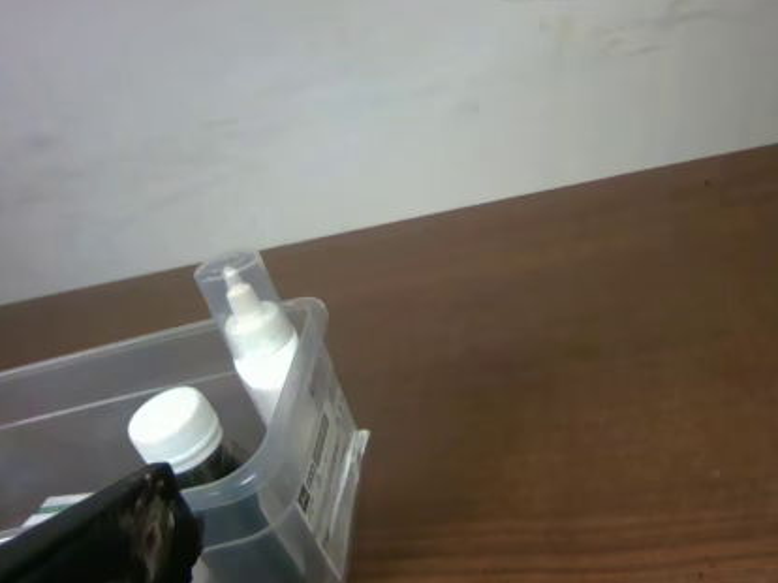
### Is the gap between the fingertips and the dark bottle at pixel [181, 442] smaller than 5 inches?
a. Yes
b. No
b.

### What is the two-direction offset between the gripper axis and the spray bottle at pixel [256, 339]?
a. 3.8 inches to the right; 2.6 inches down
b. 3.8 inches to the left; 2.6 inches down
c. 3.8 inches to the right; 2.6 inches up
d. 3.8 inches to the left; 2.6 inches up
b.

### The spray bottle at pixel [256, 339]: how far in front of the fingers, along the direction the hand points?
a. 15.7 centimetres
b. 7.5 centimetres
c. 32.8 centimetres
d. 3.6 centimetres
a.

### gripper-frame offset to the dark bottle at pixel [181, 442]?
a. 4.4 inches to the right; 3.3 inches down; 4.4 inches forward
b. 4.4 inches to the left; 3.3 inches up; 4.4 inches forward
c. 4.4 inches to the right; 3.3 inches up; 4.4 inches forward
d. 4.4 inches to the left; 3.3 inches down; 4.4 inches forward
d.

